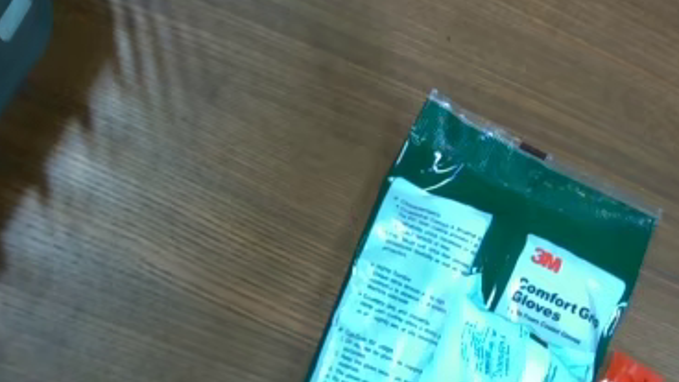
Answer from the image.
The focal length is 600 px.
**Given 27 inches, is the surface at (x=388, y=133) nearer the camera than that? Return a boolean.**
True

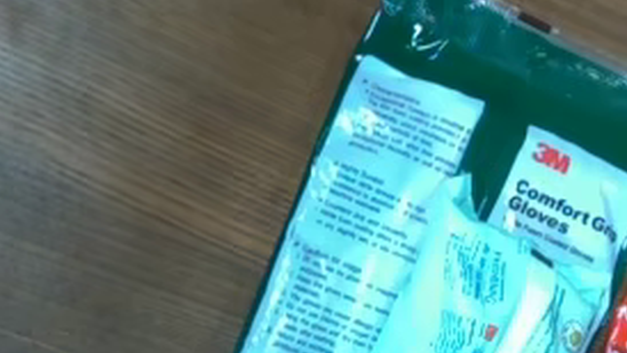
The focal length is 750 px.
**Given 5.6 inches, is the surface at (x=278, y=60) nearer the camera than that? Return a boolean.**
False

